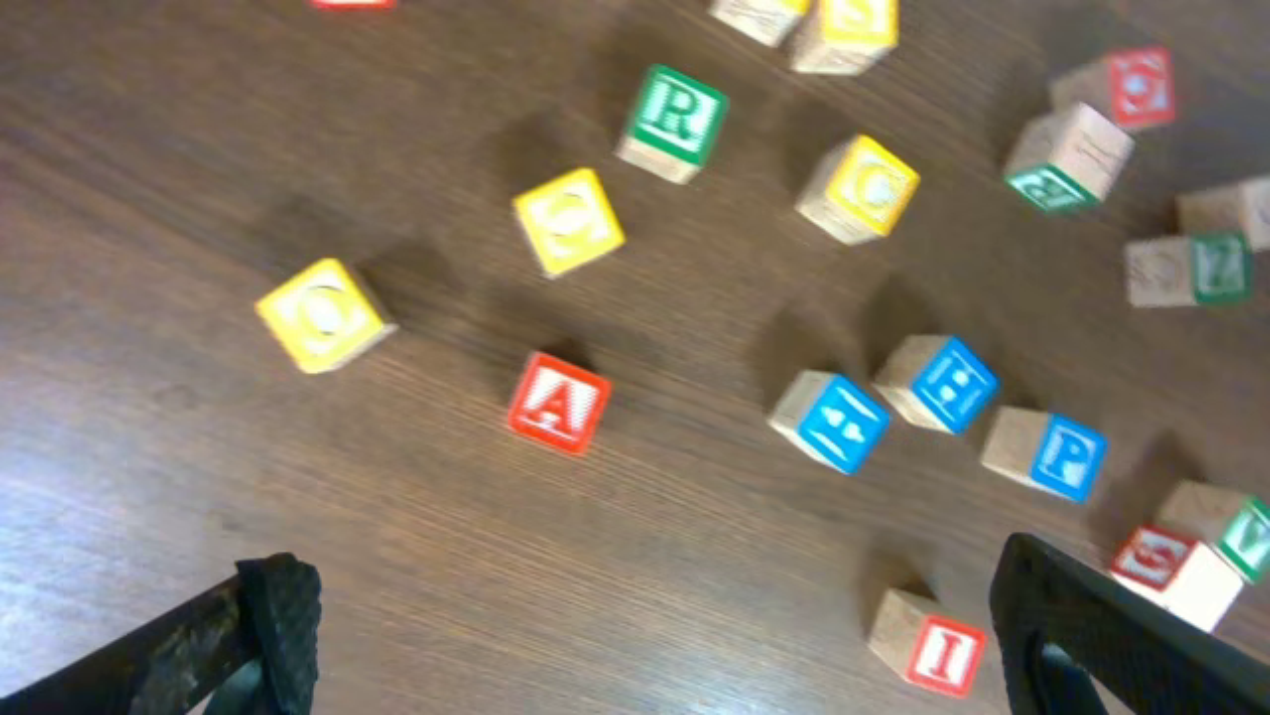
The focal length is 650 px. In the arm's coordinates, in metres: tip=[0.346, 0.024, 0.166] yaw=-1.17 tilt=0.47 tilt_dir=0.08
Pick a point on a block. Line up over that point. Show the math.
Block: pixel (324, 316)
Where the gripper would land: (568, 445)
Gap right in the picture ~ -0.086 m
Gap up in the picture ~ 0.046 m
Picture right, in the arm's axes = (cos(yaw), sin(yaw)) = (cos(-1.17), sin(-1.17)) = (0.390, -0.921)
Picture up, in the arm's axes = (-sin(yaw), cos(yaw)) = (0.921, 0.390)
Move = gap right * picture right + gap up * picture up = -0.086 * (0.390, -0.921) + 0.046 * (0.921, 0.390) = (0.009, 0.097) m
New position = tip + move = (0.346, 0.024) + (0.009, 0.097) = (0.355, 0.121) m
Distance to move = sqrt(0.009**2 + 0.097**2) = 0.097 m
Lined up before the move (within 0.02 m)? 0.097 >= 0.02, so no
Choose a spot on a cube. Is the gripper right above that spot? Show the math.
Cube: pixel (826, 416)
Where the gripper would land: (568, 445)
Gap right in the picture ~ 0.102 m
Gap up in the picture ~ 0.011 m
Picture right, in the arm's axes = (cos(yaw), sin(yaw)) = (cos(-1.17), sin(-1.17)) = (0.390, -0.921)
Picture up, in the arm's axes = (-sin(yaw), cos(yaw)) = (0.921, 0.390)
Move = gap right * picture right + gap up * picture up = 0.102 * (0.390, -0.921) + 0.011 * (0.921, 0.390) = (0.050, -0.090) m
New position = tip + move = (0.346, 0.024) + (0.050, -0.090) = (0.396, -0.066) m
Distance to move = sqrt(0.050**2 + (-0.090)**2) = 0.103 m
Lined up (within 0.02 m)? 0.103 >= 0.02, so no
